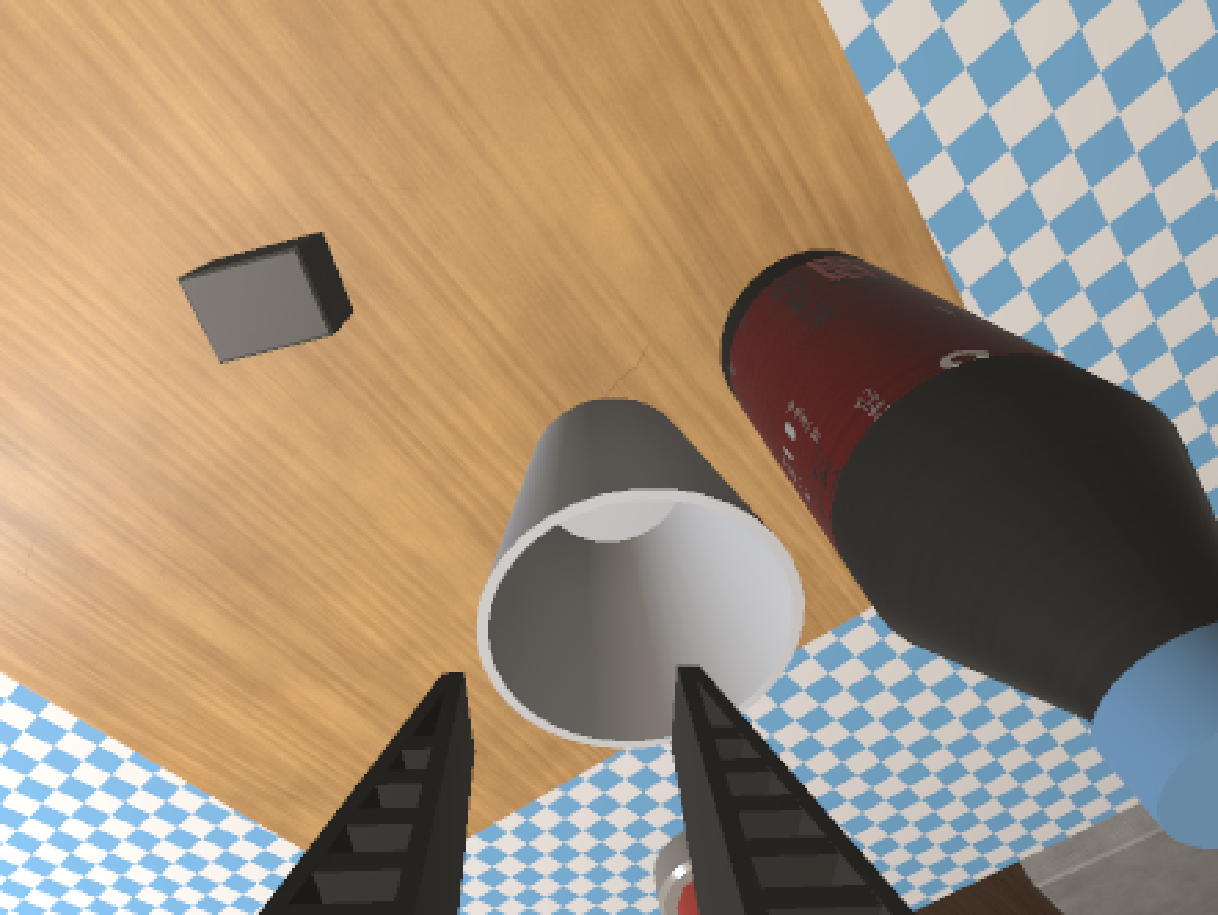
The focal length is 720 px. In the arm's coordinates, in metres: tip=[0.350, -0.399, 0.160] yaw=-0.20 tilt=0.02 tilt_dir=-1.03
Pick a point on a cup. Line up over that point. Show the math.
Cup: pixel (632, 582)
Going straight down, the gripper lands at: (561, 518)
Offset right in the image ≈ 0.026 m
Offset up in the image ≈ -0.068 m
Image right, in the arm's axes = (cos(yaw), sin(yaw)) = (cos(-0.20), sin(-0.20)) = (0.980, -0.199)
Image up, in the arm's axes = (-sin(yaw), cos(yaw)) = (0.199, 0.980)
Move = offset right · image right + offset up · image up = 0.026 · (0.980, -0.199) + (-0.068) · (0.199, 0.980) = (0.012, -0.072) m
Target = tip + move = (0.350, -0.399) + (0.012, -0.072) = (0.362, -0.471) m
Distance to move = √(0.012² + (-0.072)²) = 0.073 m
Already lined up (within 0.02 m)? 0.073 ≥ 0.02, so no
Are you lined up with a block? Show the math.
Block: pixel (268, 299)
Going straight down, the gripper lands at: (561, 518)
Offset right in the image ≈ -0.081 m
Offset up in the image ≈ 0.039 m
Image right, in the arm's axes = (cos(yaw), sin(yaw)) = (cos(-0.20), sin(-0.20)) = (0.980, -0.199)
Image up, in the arm's axes = (-sin(yaw), cos(yaw)) = (0.199, 0.980)
Move = offset right · image right + offset up · image up = -0.081 · (0.980, -0.199) + 0.039 · (0.199, 0.980) = (-0.072, 0.054) m
Target = tip + move = (0.350, -0.399) + (-0.072, 0.054) = (0.278, -0.345) m
Distance to move = √((-0.072)² + 0.054²) = 0.090 m
Lined up (within 0.02 m)? 0.090 ≥ 0.02, so no
